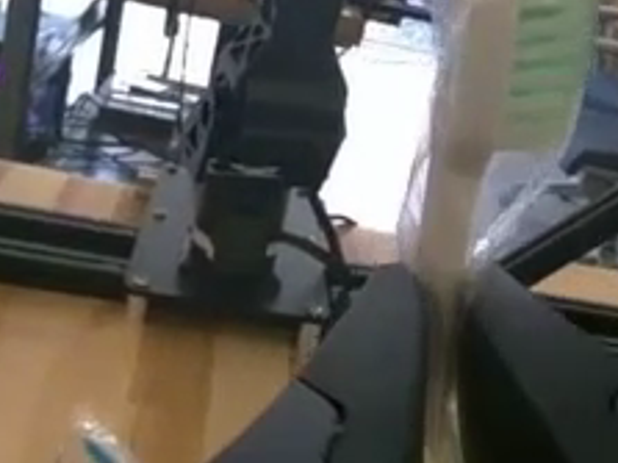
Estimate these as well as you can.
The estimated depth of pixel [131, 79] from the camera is 2954 millimeters.
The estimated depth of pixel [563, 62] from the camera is 99 millimeters.
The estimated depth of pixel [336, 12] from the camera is 497 millimeters.
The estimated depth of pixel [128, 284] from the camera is 548 millimeters.
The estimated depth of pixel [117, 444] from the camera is 428 millimeters.
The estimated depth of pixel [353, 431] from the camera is 67 millimeters.
